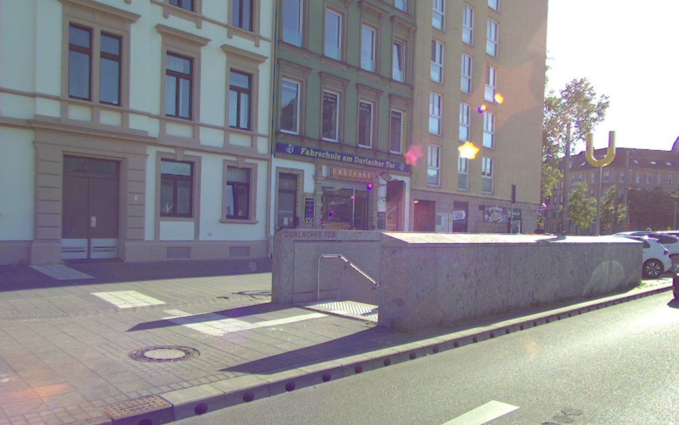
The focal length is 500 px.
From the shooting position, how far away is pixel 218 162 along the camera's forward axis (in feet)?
58.3

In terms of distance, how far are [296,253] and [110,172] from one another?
29.3ft

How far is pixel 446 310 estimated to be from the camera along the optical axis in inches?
306

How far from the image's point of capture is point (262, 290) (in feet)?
35.2

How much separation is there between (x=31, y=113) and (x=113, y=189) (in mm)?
3102

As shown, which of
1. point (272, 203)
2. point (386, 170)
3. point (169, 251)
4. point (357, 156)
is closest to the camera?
point (169, 251)

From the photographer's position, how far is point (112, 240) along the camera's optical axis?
49.6 feet

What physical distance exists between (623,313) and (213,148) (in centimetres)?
1291

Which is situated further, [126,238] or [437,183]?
[437,183]

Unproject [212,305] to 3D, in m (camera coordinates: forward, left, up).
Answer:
(8.42, 2.20, -1.55)

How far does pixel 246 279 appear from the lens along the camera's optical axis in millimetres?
12603

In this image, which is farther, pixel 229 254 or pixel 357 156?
pixel 357 156

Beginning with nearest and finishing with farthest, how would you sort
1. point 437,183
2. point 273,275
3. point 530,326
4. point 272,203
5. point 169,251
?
point 530,326
point 273,275
point 169,251
point 272,203
point 437,183

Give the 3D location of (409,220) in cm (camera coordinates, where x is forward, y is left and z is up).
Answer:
(2614, -352, -39)

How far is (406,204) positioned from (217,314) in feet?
63.0

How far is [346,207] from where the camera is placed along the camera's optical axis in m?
28.7

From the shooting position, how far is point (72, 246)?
561 inches

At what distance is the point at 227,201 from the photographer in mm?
18148

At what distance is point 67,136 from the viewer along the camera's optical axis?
13.8 metres

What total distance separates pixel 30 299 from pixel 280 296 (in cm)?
442

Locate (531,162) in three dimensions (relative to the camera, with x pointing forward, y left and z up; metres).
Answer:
(35.85, -12.94, 3.22)

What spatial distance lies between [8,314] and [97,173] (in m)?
8.43

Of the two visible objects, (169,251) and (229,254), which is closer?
(169,251)
